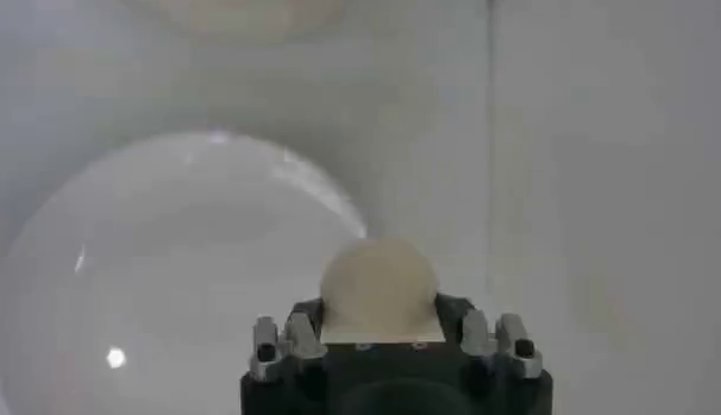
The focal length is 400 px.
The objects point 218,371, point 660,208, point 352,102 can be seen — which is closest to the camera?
point 660,208

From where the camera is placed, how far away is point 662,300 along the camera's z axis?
0.892 feet

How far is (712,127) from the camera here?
0.837 ft

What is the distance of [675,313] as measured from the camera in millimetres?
264

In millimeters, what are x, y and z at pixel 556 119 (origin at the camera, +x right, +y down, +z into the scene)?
(186, -83, 372)

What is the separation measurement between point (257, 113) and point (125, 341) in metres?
0.238

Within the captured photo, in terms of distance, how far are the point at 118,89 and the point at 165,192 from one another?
100 mm

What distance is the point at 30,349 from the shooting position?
0.312m

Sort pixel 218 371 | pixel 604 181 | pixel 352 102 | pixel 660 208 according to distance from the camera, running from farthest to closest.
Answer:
pixel 352 102 > pixel 218 371 > pixel 604 181 > pixel 660 208

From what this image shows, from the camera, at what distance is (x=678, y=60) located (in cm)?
27.7

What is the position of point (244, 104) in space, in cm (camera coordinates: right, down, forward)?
(-11.3, -10.0, 38.7)

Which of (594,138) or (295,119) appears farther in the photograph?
(295,119)

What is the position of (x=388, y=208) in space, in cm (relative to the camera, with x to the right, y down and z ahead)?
(3.1, 0.2, 43.4)

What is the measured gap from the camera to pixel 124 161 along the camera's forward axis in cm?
34.0

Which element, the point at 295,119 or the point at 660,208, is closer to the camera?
the point at 660,208

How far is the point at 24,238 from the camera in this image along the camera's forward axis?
0.311 metres

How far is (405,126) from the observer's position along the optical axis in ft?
1.457

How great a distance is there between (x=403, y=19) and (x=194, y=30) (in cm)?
22.5

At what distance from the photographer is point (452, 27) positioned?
1.551 feet

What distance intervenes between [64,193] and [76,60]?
0.116 meters

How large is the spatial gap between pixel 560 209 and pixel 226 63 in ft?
1.128

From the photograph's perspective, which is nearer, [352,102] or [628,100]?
[628,100]

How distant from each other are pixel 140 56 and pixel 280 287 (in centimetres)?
24.7
